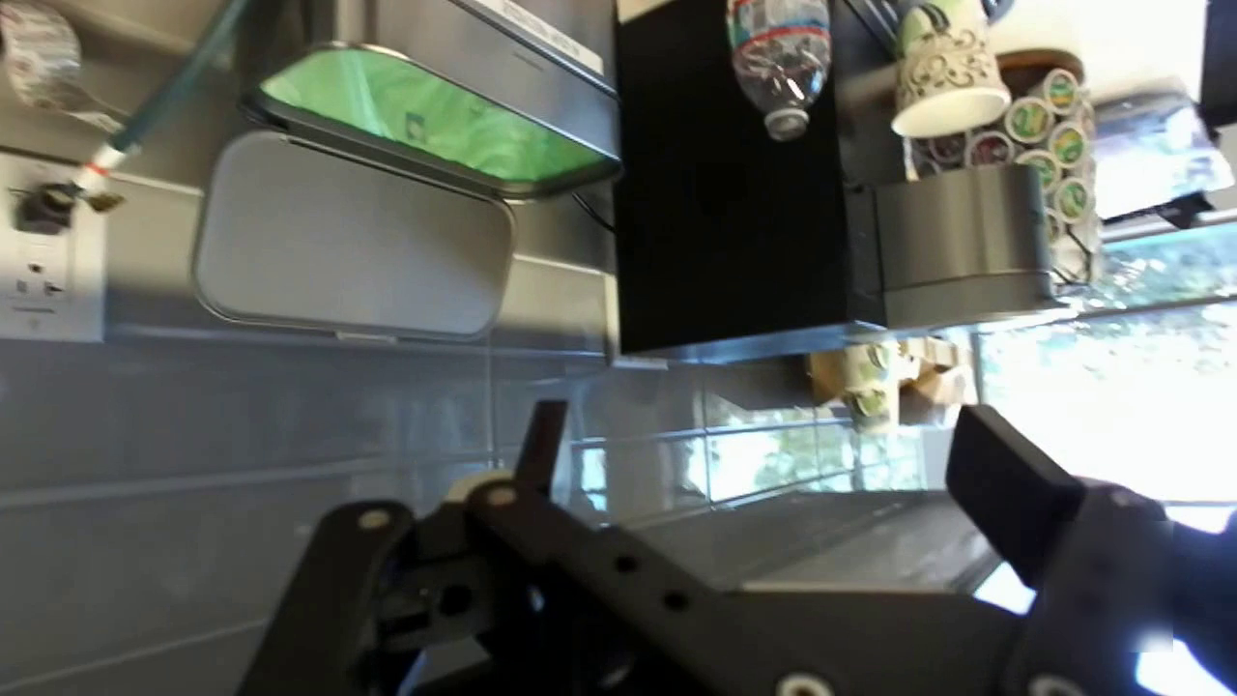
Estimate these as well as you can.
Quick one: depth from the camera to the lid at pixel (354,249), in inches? 18.3
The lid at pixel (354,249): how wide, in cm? 11.0
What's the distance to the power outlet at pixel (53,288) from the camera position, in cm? 43.7
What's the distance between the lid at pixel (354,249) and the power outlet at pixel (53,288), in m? 0.179
